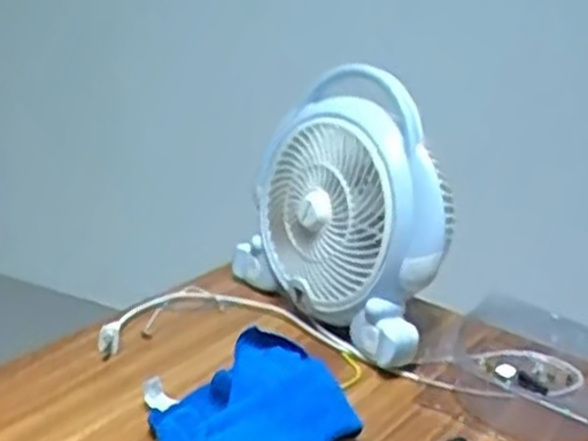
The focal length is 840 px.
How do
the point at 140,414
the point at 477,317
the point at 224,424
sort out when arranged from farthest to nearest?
1. the point at 477,317
2. the point at 140,414
3. the point at 224,424

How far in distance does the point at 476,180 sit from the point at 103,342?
38.5cm

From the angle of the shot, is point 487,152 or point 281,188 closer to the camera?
point 487,152

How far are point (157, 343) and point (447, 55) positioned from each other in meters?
0.41

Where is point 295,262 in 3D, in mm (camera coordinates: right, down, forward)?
(2, 45, 899)

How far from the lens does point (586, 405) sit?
0.80 m

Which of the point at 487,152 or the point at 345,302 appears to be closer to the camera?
the point at 487,152

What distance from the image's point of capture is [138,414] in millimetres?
711

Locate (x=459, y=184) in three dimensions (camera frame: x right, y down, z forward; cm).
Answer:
(15.8, -3.4, 79.3)

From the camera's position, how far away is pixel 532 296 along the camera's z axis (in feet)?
2.76

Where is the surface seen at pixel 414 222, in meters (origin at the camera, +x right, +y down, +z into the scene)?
(0.116, 0.002, 0.807)

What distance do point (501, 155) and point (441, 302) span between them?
301 millimetres

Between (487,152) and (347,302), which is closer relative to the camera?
(487,152)

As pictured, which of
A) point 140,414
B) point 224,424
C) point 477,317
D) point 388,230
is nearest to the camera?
point 224,424

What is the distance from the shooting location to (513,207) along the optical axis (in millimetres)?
737

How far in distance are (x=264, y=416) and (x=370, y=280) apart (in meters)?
0.22

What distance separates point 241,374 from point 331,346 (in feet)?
0.53

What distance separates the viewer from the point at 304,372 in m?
0.72

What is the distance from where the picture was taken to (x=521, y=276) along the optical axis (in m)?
0.82

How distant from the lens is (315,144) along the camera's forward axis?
883mm

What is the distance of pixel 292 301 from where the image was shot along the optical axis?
0.91m

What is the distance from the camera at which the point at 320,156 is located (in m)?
0.88

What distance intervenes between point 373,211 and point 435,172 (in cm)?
7.2
